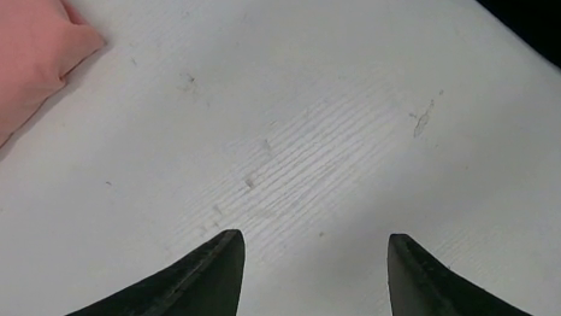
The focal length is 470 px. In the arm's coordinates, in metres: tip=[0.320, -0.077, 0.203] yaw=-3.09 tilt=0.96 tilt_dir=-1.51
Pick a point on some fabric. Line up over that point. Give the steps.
Fabric: at (19, 36)
Where the gripper would land: (328, 232)
Gap right in the picture: about -0.200 m
Gap up in the picture: about 0.125 m
Picture right, in the arm's axes = (cos(yaw), sin(yaw)) = (cos(-3.09), sin(-3.09)) = (-0.999, -0.052)
Picture up, in the arm's axes = (-sin(yaw), cos(yaw)) = (0.052, -0.999)
Move = gap right * picture right + gap up * picture up = -0.200 * (-0.999, -0.052) + 0.125 * (0.052, -0.999) = (0.206, -0.114) m
New position = tip + move = (0.320, -0.077) + (0.206, -0.114) = (0.526, -0.191) m
Distance to move = sqrt(0.206^2 + (-0.114)^2) = 0.235 m
Already lined up (within 0.02 m)? 0.235 >= 0.02, so no
